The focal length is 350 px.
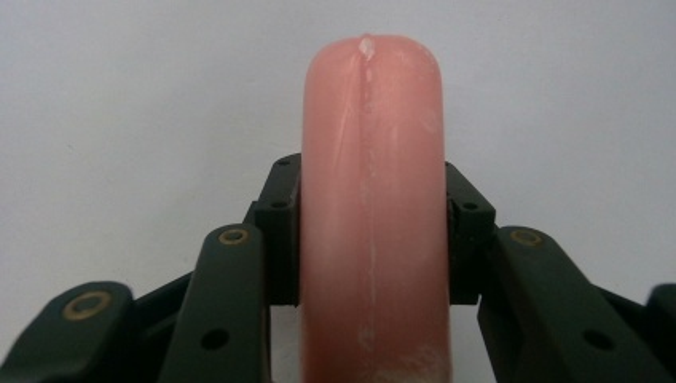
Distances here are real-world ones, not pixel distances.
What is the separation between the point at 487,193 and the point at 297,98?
0.07 meters

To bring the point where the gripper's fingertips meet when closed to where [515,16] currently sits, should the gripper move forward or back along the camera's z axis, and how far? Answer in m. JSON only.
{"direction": "forward", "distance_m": 0.020}

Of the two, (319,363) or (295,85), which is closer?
(319,363)

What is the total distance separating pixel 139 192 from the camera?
11.7 cm

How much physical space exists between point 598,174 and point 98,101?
17.9 centimetres

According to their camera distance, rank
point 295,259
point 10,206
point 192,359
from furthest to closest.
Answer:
1. point 10,206
2. point 295,259
3. point 192,359

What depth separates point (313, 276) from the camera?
0.07m

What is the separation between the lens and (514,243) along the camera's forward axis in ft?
0.24

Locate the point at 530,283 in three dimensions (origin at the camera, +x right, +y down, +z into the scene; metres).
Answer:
(0.034, 0.016, 0.062)

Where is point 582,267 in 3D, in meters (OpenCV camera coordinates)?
(0.084, 0.026, 0.118)

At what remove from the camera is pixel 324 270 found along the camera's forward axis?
63mm

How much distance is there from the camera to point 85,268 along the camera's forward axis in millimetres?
113

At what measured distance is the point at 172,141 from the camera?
0.12m

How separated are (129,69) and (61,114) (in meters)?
0.03

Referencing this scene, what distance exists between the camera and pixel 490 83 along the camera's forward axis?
125 mm

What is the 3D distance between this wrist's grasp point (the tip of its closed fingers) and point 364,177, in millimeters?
46

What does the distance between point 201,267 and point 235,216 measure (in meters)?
0.05

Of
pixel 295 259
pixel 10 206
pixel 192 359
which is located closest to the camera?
pixel 192 359

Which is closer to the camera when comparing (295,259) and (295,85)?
(295,259)

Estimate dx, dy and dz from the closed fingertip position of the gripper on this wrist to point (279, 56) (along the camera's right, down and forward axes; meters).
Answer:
(-0.026, -0.044, 0.017)

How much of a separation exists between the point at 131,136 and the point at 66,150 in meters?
0.02

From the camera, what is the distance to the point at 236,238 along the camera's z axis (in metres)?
0.08

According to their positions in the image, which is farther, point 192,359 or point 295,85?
point 295,85

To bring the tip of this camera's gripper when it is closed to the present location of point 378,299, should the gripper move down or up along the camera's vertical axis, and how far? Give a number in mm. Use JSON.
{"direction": "down", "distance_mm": 23}

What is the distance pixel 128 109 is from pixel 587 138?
16.3 centimetres

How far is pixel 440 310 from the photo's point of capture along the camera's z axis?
2.44 inches

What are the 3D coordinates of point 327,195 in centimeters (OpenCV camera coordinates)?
(-0.2, 0.1, 6.5)
